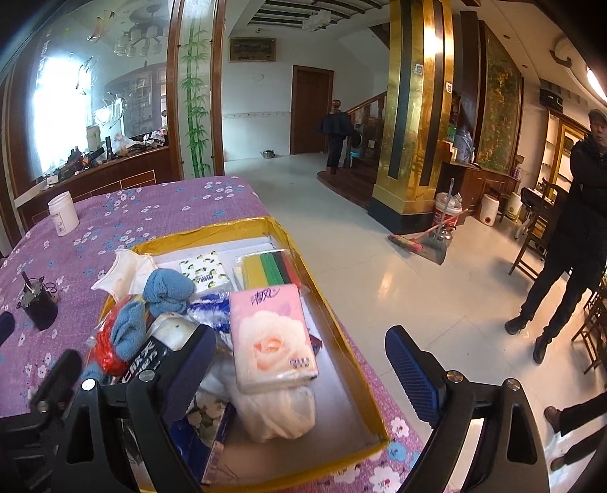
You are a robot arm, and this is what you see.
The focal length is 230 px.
(1) What's the as-the-crow-flies distance from pixel [167, 347] to the gold-rimmed tray at [323, 306]?
A) 20.5 centimeters
B) 13.3 centimeters
C) 31.7 centimeters
Solution: B
(2) Give the depth of the gold-rimmed tray at [323, 306] relative to the camera.
A) 20.3 centimeters
B) 2.2 centimeters
C) 4.6 centimeters
D) 9.7 centimeters
Solution: A
(3) Can you tell how far the pink tissue pack at [271, 336] is from the camera?
A) 23.3 centimeters
B) 15.6 centimeters
Solution: B
(4) Let me know the depth of pixel [206, 175].
A) 132.1 centimeters
B) 62.9 centimeters
C) 277.5 centimeters
D) 29.9 centimeters
Solution: A
(5) Would pixel [132, 365] be farther from the viewpoint than pixel [495, 322]?
A) Yes
B) No
Solution: B
(6) what is distance between pixel [461, 319] and pixel [132, 365]
A) 298.4 centimeters
B) 46.6 centimeters
C) 160.7 centimeters
D) 86.5 centimeters
Solution: C
